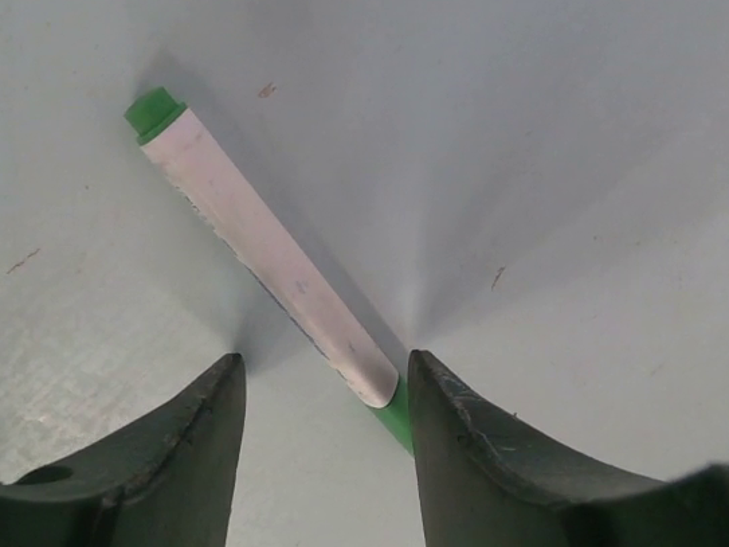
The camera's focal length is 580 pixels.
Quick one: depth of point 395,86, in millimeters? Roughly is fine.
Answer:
127
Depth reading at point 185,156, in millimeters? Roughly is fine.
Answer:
119
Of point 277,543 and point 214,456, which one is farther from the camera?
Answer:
point 277,543
